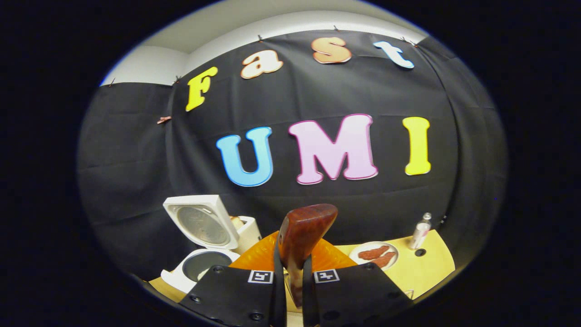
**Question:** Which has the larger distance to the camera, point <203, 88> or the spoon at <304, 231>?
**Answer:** point <203, 88>

